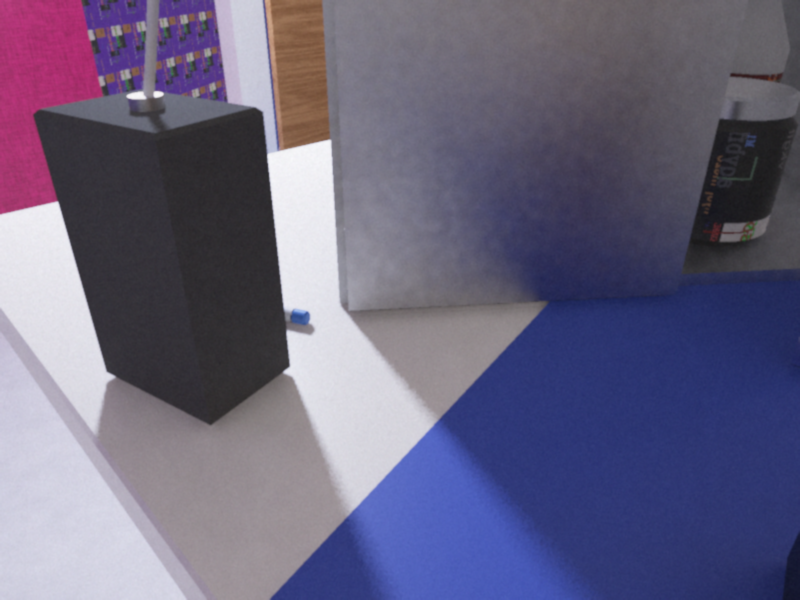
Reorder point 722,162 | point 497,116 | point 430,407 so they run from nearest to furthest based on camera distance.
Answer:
1. point 430,407
2. point 497,116
3. point 722,162

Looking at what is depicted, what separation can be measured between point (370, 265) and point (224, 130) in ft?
0.425

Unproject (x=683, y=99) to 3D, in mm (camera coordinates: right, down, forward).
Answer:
(146, -103, 319)

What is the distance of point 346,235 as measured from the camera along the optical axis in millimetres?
337

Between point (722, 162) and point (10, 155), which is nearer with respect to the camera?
point (722, 162)

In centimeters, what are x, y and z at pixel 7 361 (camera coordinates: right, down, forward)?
(-102.4, 16.1, 162.0)

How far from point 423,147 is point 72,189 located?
163 millimetres

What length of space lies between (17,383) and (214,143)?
5.224ft

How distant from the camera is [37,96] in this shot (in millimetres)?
1972

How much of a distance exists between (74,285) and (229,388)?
0.184 meters

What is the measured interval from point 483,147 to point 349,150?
0.069 meters

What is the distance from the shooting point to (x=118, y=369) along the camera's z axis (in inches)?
11.85

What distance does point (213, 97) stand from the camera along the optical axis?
4032 mm

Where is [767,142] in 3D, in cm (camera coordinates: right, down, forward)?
(22.8, -9.8, 38.5)

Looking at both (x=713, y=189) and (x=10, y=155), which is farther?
(x=10, y=155)

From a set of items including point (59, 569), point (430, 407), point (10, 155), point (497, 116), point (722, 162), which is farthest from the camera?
point (10, 155)

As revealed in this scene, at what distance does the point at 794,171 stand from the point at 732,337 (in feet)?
0.965

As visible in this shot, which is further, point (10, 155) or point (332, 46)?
point (10, 155)

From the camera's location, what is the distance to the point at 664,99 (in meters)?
0.318

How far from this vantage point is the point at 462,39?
29.4 cm

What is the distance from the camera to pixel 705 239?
1.373 ft

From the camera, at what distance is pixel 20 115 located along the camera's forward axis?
6.426 ft

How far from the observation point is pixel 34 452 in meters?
1.325
